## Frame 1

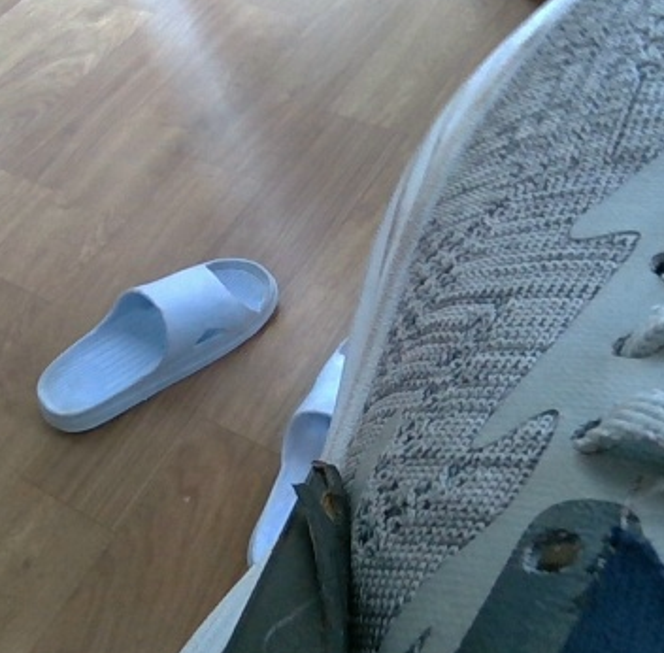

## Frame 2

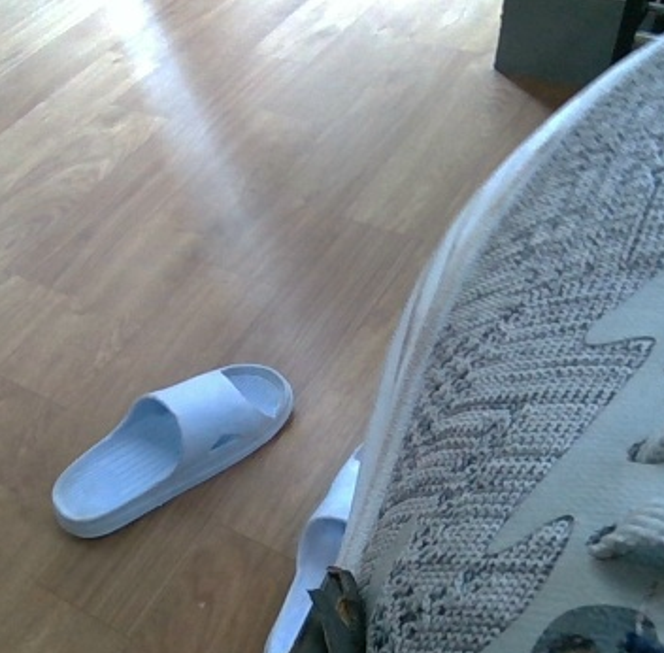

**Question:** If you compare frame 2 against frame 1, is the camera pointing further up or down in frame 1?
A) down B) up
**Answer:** A

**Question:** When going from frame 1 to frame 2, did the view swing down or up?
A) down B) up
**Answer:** B

